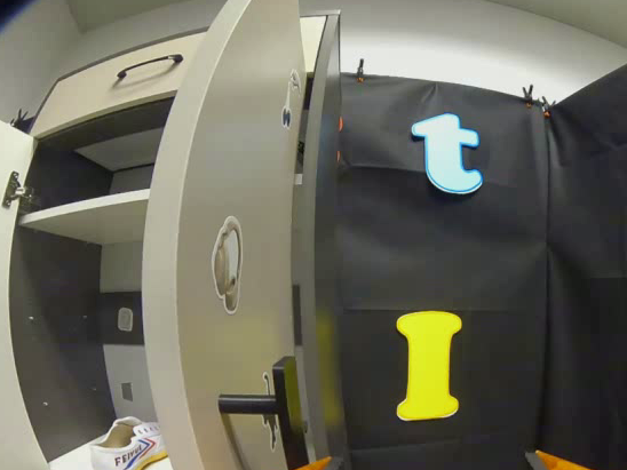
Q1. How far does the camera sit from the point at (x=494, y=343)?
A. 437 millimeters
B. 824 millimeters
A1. B. 824 millimeters

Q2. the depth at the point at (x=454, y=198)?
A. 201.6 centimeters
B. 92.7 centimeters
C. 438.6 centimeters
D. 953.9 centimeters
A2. B. 92.7 centimeters

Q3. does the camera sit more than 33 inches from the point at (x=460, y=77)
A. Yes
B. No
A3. A. Yes

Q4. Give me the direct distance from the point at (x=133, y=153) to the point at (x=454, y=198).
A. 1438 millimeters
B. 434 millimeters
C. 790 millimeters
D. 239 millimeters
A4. C. 790 millimeters

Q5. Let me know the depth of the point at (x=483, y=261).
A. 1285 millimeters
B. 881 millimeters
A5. B. 881 millimeters

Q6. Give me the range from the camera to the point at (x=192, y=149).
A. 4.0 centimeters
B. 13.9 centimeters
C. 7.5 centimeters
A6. B. 13.9 centimeters

